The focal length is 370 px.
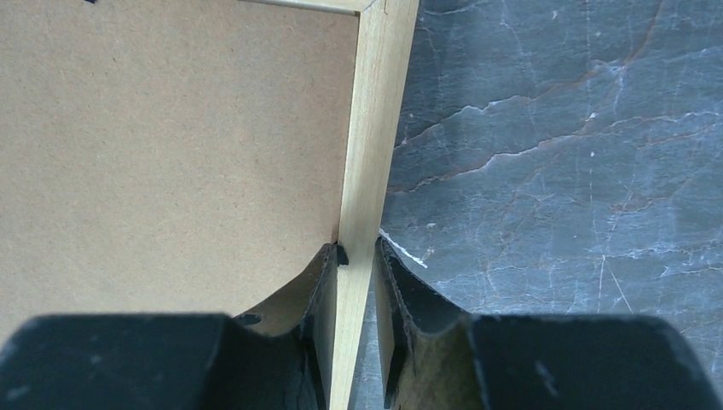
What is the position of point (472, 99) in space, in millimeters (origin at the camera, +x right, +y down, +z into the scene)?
(38, -36, 124)

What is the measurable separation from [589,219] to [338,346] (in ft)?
0.42

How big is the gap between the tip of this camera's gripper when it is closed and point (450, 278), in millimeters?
51

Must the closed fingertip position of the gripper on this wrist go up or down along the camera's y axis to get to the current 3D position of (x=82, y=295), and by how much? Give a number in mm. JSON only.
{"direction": "down", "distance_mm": 32}

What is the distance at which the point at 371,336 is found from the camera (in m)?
0.20

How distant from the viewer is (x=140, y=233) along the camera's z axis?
0.17m

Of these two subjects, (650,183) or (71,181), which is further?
(71,181)

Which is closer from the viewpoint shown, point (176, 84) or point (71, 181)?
point (176, 84)

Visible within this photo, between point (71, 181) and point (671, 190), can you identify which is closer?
point (671, 190)

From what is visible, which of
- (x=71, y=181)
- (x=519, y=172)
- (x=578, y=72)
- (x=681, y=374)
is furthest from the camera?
(x=71, y=181)

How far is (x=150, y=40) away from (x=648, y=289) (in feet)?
0.73

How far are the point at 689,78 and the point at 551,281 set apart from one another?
0.300 ft

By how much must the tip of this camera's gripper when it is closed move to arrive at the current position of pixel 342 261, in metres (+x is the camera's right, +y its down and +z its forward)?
(-0.006, 0.007, 0.011)

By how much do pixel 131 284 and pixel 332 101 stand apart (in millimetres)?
149

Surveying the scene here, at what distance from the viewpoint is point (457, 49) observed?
0.12m

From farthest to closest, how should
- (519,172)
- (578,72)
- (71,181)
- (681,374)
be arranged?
1. (71,181)
2. (519,172)
3. (578,72)
4. (681,374)

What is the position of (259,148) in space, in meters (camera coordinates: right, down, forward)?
(-0.038, -0.022, 0.141)

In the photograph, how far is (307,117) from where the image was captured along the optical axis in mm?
133

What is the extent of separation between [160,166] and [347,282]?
0.09 meters

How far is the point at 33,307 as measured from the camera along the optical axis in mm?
210

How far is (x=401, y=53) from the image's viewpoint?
0.12m

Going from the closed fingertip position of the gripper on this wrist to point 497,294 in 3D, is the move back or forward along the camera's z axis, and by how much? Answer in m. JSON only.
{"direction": "forward", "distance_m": 0.023}

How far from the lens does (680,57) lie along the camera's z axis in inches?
4.40

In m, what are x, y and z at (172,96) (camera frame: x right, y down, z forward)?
(-0.068, -0.039, 0.132)

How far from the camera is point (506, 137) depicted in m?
0.13

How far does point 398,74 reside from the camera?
0.400 feet
